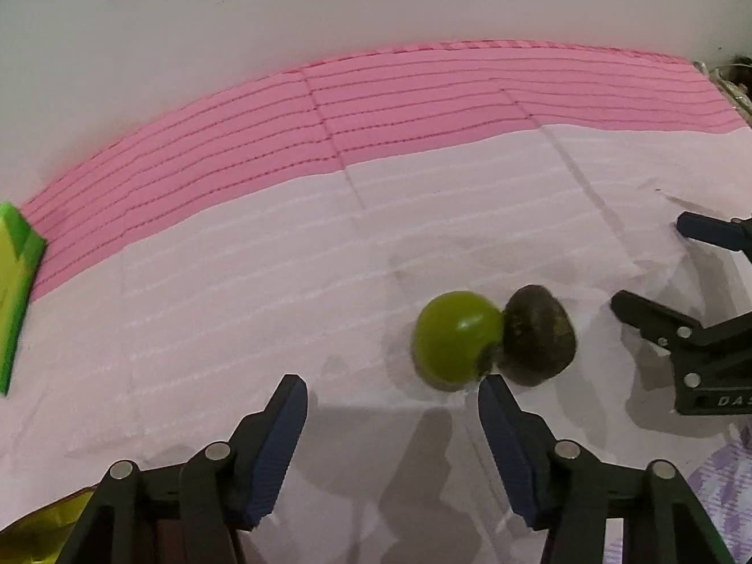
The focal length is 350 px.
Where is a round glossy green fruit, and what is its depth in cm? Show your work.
Pixel: (458, 329)
Opposite edges: (414, 330), (497, 350)
Span in pixels = sqrt((497 - 414)^2 + (350 - 330)^2) = 85 px
Real span: about 3.2 cm
Distance from the camera = focal length * real span / span in pixels = 350 * 3.2 / 85 = 13.2 cm
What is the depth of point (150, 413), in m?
0.14
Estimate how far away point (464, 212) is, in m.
0.19
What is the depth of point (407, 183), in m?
0.20
